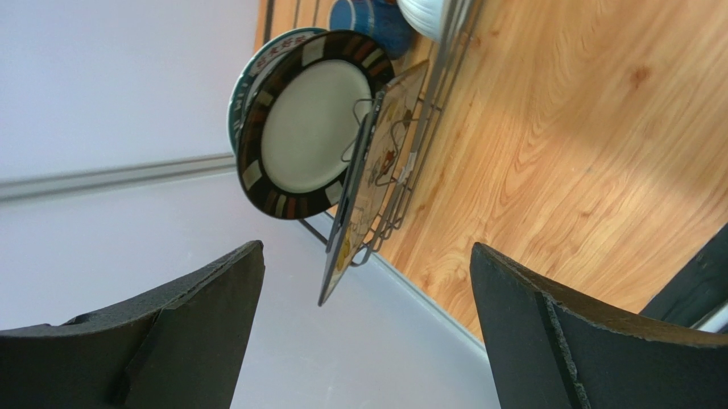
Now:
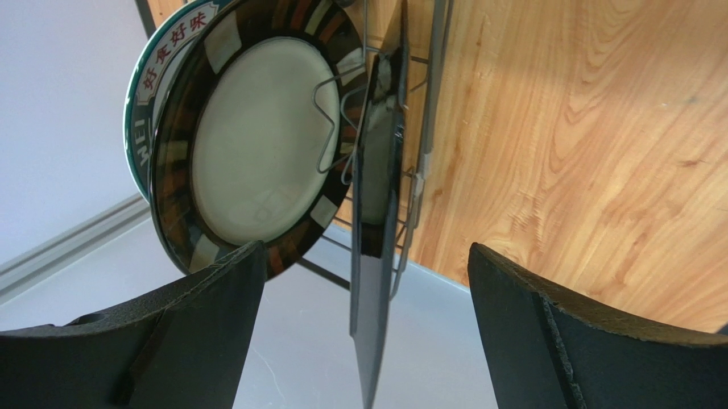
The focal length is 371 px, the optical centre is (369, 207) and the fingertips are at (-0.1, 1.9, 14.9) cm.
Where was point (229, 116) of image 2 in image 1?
[300, 97]
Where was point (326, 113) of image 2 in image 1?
[359, 120]
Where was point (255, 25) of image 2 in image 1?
[334, 47]
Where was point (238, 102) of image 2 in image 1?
[308, 89]
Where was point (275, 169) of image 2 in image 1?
[314, 144]
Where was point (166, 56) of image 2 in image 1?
[275, 53]
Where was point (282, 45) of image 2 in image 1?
[345, 66]
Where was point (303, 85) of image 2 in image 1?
[350, 96]
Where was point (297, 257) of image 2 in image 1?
[305, 215]
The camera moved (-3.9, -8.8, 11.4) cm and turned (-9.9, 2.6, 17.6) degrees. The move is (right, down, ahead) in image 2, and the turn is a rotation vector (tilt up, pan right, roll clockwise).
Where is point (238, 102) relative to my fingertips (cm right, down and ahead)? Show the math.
In image 1: (308, 89)
Lens distortion: small
Corrected for the turn = (308, 89) rotated by (9.9, -2.6, -17.6) degrees = (240, 42)
Shift in y = 42 − 102 = -60 px
Pixels from centre = 42 − 207 = -165 px
Depth = (focal length × move down − pixels from centre × move ahead) ÷ shift = (371 × (-8.8) − (-165) × 11.4) ÷ (-60) = (-3264.8 − (-1881)) ÷ (-60) = -1383.8 ÷ (-60) = 23.1 cm
Right of the camera = (x − centre x) × depth ÷ focal length = (238 − 369) × 23.1 ÷ 371 = -8.2 cm
Down from the camera = (y − centre y) × depth ÷ focal length = (102 − 207) × 23.1 ÷ 371 = -6.5 cm
Offset = (right, down, depth) − fingertips = (-8.2, -6.5, 23.1) − (-0.1, 1.9, 14.9) = (-8.1, -8.4, 8.2) cm
If I closed now, would that point be between the fingertips? no
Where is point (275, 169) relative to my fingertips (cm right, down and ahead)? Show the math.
In image 1: (314, 144)
Lens distortion: small
Corrected for the turn = (314, 144) rotated by (9.9, -2.6, -17.6) degrees = (267, 99)
Shift in y = 99 − 169 = -70 px
Pixels from centre = 99 − 207 = -108 px
Depth = (focal length × move down − pixels from centre × move ahead) ÷ shift = (371 × (-8.8) − (-108) × 11.4) ÷ (-70) = (-3264.8 − (-1231.2)) ÷ (-70) = -2033.6 ÷ (-70) = 29.1 cm
Right of the camera = (x − centre x) × depth ÷ focal length = (275 − 369) × 29.1 ÷ 371 = -7.4 cm
Down from the camera = (y − centre y) × depth ÷ focal length = (169 − 207) × 29.1 ÷ 371 = -3.0 cm
Offset = (right, down, depth) − fingertips = (-7.4, -3.0, 29.1) − (-0.1, 1.9, 14.9) = (-7.3, -4.9, 14.2) cm
If I closed now, would that point be between the fingertips? no
